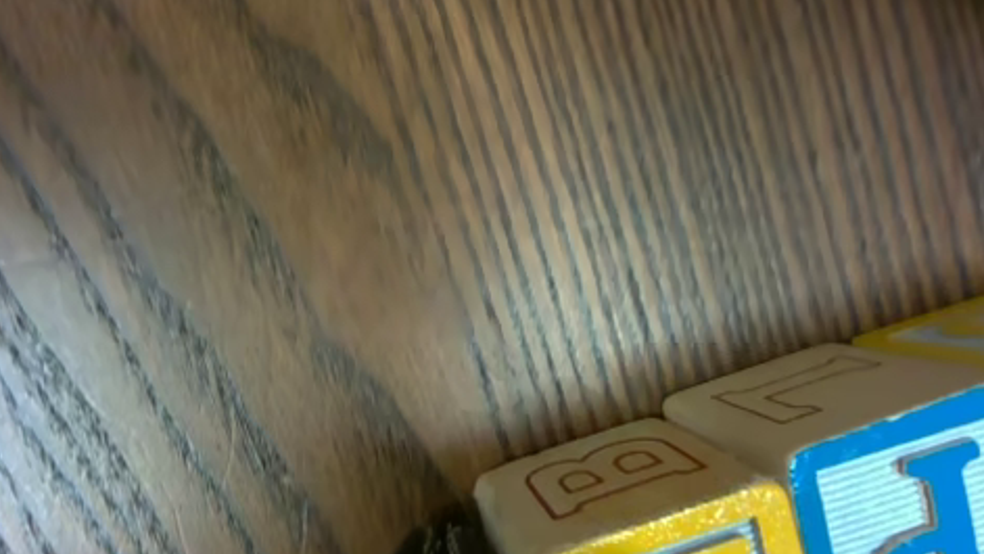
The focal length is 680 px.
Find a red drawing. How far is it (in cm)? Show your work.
Pixel: (634, 463)
Edge pixels: (535, 497), (677, 448)
Size in the image = √((677 - 535)² + (497 - 448)²) = 150 px
True size ≈ 1.9 cm
Distance from the camera = focal length × true size / size in the image = 680 × 1.9 / 150 = 8.6 cm
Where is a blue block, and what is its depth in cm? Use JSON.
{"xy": [920, 492], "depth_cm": 7.3}
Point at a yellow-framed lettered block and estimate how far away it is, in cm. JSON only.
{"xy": [642, 534], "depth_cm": 7.0}
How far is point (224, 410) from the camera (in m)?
0.095
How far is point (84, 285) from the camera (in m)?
0.092
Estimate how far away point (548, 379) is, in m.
0.099
